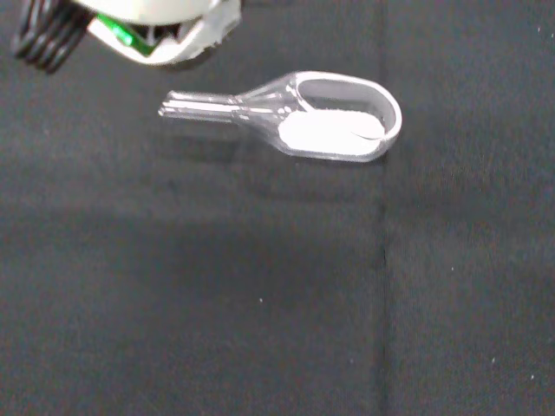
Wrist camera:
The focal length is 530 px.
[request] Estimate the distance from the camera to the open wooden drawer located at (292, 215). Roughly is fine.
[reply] This image doesn't seem to have an open wooden drawer in it.
